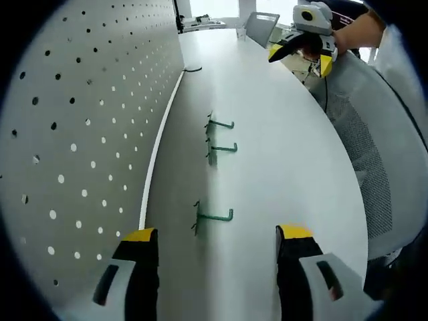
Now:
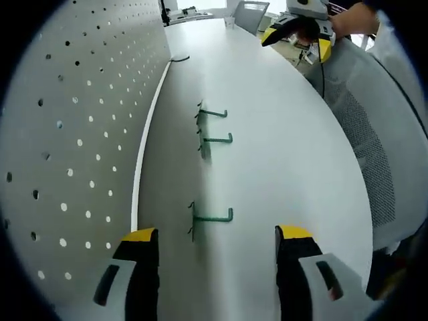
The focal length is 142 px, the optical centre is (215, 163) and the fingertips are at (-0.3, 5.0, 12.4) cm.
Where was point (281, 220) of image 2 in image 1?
[281, 221]
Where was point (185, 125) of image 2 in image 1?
[195, 134]
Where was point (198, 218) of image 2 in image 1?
[202, 216]
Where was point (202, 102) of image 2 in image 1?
[212, 113]
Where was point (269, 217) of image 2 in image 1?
[269, 218]
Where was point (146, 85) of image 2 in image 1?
[161, 94]
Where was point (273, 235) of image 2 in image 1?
[273, 234]
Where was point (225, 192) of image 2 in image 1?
[228, 195]
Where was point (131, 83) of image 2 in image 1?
[148, 91]
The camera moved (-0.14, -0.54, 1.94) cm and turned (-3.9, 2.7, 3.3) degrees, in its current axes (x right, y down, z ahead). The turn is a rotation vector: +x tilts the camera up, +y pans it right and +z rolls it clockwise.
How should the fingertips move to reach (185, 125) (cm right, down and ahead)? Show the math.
Same point in image 1: (195, 134)
Lens distortion: small
Corrected for the turn = (195, 134) rotated by (3.9, -2.7, -3.3) degrees = (186, 125)
Parallax in x = 186 − 185 = 1 px, too small to triangulate
Estimated depth ≈ 20.2 cm
Right of the camera ≈ -4.5 cm
Down from the camera ≈ -5.6 cm
From the fingertips = (right, down, depth) − fingertips = (-4.5, -5.6, 20.2) − (-0.3, 5.0, 12.4) = (-4.2, -10.6, 7.8) cm
Between the fingers? no
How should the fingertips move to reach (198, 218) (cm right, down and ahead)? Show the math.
Same point in image 1: (202, 216)
Lens distortion: small
Corrected for the turn = (202, 216) rotated by (3.9, -2.7, -3.3) degrees = (198, 206)
Parallax in y = 206 − 218 = -12 px
Pixels from centre = 206 − 163 = 43 px
Depth = (focal length × move down − pixels from centre × move ahead) / parallax = (142 × (-0.54) − 43 × 1.94) / (-12) = (-76.68 − 83.42) / (-12) = -160.1 / (-12) = 13.3 cm
Right of the camera ≈ -1.7 cm
Down from the camera ≈ 5.5 cm
From the fingertips = (right, down, depth) − fingertips = (-1.7, 5.5, 13.3) − (-0.3, 5.0, 12.4) = (-1.4, 0.5, 0.9) cm
Between the fingers? maybe
